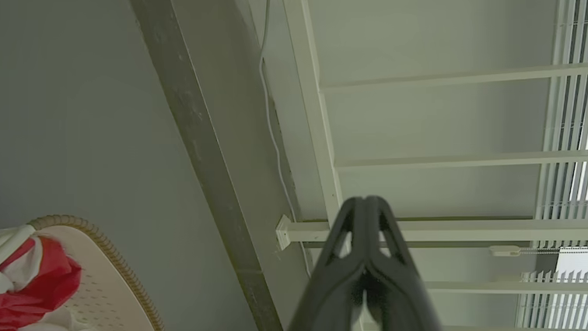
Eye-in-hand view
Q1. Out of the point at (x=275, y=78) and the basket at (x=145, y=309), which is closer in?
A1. The basket at (x=145, y=309) is nearer the lens.

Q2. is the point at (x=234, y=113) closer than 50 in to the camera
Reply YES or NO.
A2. YES

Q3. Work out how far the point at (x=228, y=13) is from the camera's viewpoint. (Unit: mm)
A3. Around 850 mm.

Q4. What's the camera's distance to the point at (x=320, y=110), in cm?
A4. Close to 82.2 cm.

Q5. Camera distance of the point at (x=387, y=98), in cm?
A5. Around 99.0 cm.

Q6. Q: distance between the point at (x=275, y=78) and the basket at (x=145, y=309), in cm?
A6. Looks like 71.7 cm.

